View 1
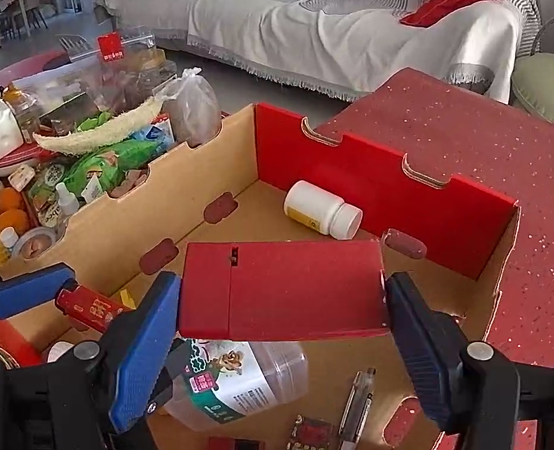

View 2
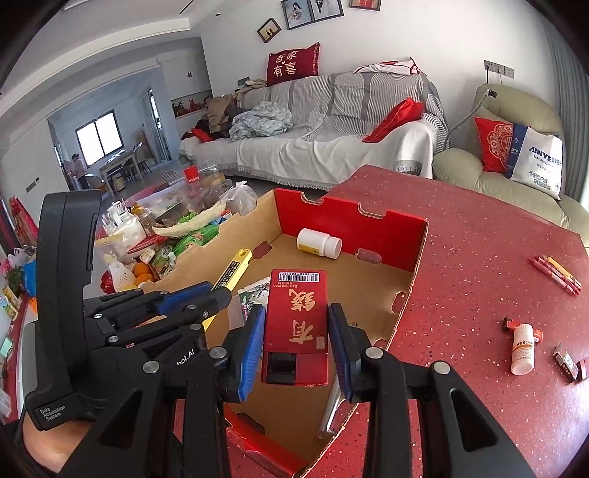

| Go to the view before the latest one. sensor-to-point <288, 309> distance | 4.5 inches. |
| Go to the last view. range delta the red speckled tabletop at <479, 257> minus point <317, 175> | -41.4 inches. |
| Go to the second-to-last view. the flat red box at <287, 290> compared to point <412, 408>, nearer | The flat red box at <287, 290>. |
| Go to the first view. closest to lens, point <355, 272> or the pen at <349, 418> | Point <355, 272>. |
